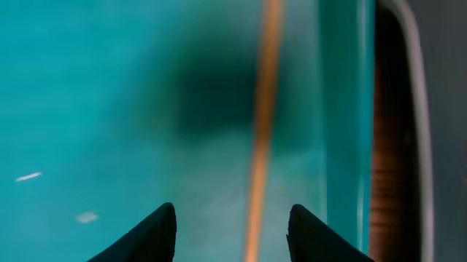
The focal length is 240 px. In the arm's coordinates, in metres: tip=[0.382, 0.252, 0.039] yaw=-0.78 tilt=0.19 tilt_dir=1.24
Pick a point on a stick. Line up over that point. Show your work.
Stick: pixel (261, 131)
Going straight down, the gripper lands at: (237, 175)
Gap right in the image: about 0.012 m
Gap up in the image: about 0.026 m
Image right, in the arm's axes = (cos(yaw), sin(yaw)) = (cos(-0.78), sin(-0.78)) = (0.711, -0.703)
Image up, in the arm's axes = (-sin(yaw), cos(yaw)) = (0.703, 0.711)
Move = gap right * image right + gap up * image up = 0.012 * (0.711, -0.703) + 0.026 * (0.703, 0.711) = (0.027, 0.010) m
Target = tip + move = (0.382, 0.252) + (0.027, 0.010) = (0.409, 0.262) m
Length of the move = sqrt(0.027^2 + 0.010^2) = 0.029 m
Lined up to begin with (within 0.02 m)? 0.029 >= 0.02, so no
